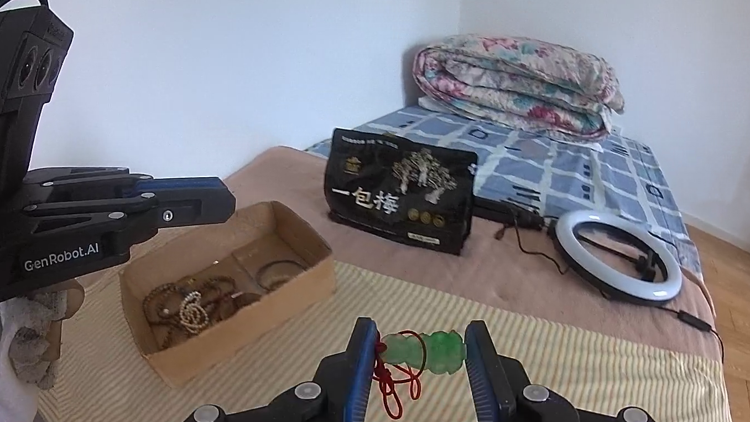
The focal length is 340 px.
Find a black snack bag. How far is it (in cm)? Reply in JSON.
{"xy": [392, 187], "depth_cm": 50.6}
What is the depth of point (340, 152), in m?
0.515
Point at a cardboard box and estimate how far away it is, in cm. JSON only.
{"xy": [264, 232], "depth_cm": 48.5}
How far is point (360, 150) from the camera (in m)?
0.505
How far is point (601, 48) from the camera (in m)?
1.177
